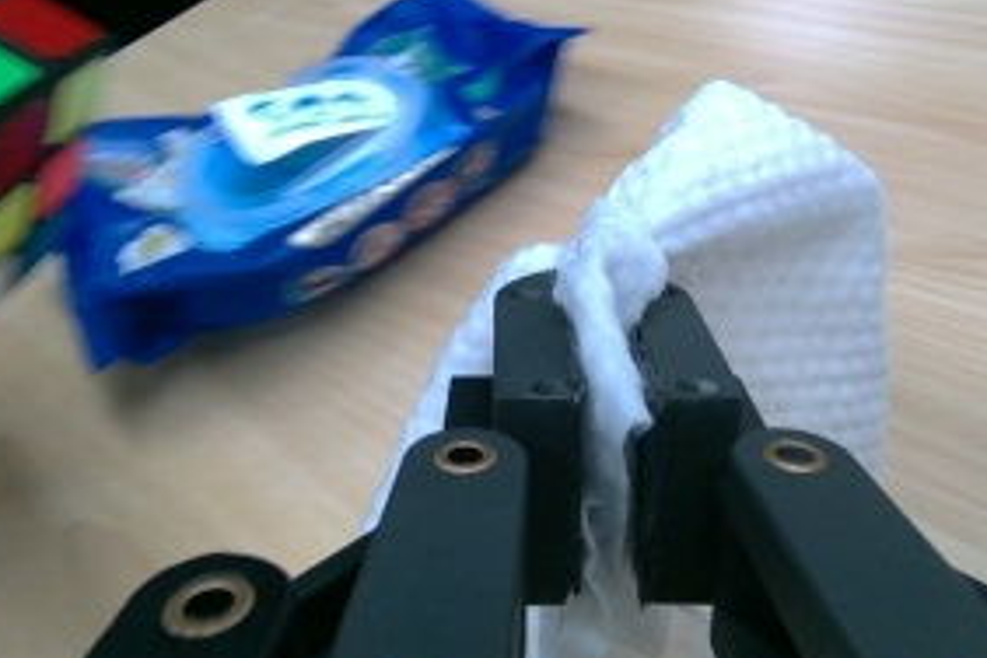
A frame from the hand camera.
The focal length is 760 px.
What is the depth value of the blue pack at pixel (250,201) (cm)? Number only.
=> 26.8
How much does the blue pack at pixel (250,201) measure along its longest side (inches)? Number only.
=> 7.3
